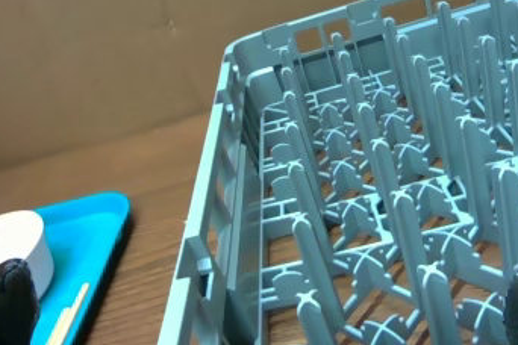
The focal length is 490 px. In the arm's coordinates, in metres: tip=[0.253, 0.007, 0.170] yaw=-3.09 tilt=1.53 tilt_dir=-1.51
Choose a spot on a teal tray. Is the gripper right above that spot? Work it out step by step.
Teal tray: pixel (85, 221)
Where the gripper would land: below the image
Offset right in the image ≈ -0.251 m
Offset up in the image ≈ 0.316 m
Image right, in the arm's axes = (cos(yaw), sin(yaw)) = (cos(-3.09), sin(-3.09)) = (-0.999, -0.052)
Image up, in the arm's axes = (-sin(yaw), cos(yaw)) = (0.052, -0.999)
Move = offset right × image right + offset up × image up = -0.251 × (-0.999, -0.052) + 0.316 × (0.052, -0.999) = (0.267, -0.303) m
Target = tip + move = (0.253, 0.007) + (0.267, -0.303) = (0.520, -0.296) m
Distance to move = √(0.267² + (-0.303)²) = 0.404 m
Lined up (within 0.02 m)? 0.404 ≥ 0.02, so no
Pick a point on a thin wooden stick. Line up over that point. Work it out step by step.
Thin wooden stick: pixel (62, 327)
Where the gripper would land: below the image
Offset right in the image ≈ -0.216 m
Offset up in the image ≈ 0.178 m
Image right, in the arm's axes = (cos(yaw), sin(yaw)) = (cos(-3.09), sin(-3.09)) = (-0.999, -0.052)
Image up, in the arm's axes = (-sin(yaw), cos(yaw)) = (0.052, -0.999)
Move = offset right × image right + offset up × image up = -0.216 × (-0.999, -0.052) + 0.178 × (0.052, -0.999) = (0.225, -0.167) m
Target = tip + move = (0.253, 0.007) + (0.225, -0.167) = (0.478, -0.160) m
Distance to move = √(0.225² + (-0.167)²) = 0.280 m
Already lined up (within 0.02 m)? 0.280 ≥ 0.02, so no
